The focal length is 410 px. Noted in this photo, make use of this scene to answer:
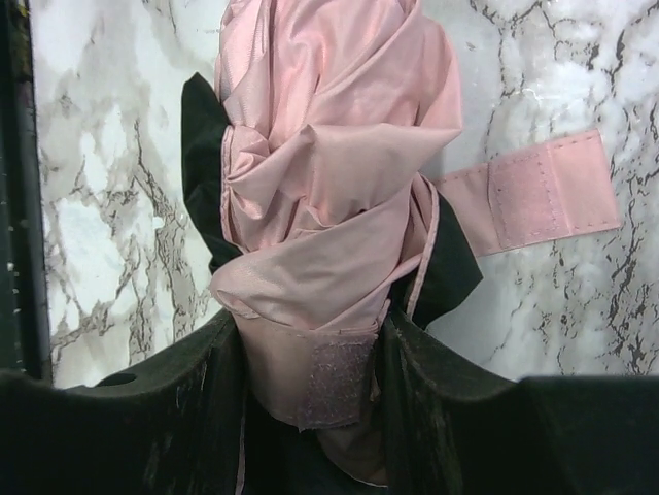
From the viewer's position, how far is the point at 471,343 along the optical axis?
0.471ft

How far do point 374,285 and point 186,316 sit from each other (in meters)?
0.115

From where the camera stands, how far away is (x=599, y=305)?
128 millimetres

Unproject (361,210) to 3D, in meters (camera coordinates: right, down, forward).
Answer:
(0.007, -0.009, 0.091)

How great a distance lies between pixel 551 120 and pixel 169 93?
142 millimetres

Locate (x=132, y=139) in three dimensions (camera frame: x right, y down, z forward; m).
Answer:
(-0.087, -0.048, 0.174)

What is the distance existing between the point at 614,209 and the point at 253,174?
0.108 metres

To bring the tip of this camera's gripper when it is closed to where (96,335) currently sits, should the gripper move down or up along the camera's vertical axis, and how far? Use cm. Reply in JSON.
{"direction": "down", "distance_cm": 2.4}

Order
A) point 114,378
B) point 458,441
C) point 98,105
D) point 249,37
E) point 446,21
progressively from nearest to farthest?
point 458,441 < point 114,378 < point 249,37 < point 446,21 < point 98,105

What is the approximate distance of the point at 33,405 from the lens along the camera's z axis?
41 millimetres

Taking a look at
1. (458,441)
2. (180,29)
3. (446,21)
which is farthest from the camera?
(180,29)

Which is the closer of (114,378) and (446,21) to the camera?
(114,378)

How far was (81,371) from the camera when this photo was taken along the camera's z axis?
21.5 centimetres

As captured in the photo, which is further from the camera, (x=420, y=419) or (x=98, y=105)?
(x=98, y=105)

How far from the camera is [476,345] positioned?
0.143 meters

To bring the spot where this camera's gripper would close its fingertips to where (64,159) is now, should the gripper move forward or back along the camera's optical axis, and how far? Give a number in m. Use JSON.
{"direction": "forward", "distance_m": 0.040}

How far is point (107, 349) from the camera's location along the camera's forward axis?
0.671ft

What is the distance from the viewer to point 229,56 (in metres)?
0.099

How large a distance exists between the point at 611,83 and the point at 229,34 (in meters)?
0.107

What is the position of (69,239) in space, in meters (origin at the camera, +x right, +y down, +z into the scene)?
(-0.130, -0.005, 0.198)

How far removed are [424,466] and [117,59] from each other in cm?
18.7

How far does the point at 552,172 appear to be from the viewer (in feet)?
0.409

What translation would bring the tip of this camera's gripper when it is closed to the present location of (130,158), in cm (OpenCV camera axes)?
(-8.3, -6.0, 2.7)

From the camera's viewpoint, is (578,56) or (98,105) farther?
(98,105)

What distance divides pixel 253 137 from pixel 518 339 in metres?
0.109

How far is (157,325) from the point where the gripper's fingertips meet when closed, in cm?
8.9

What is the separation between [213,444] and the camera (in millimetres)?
90
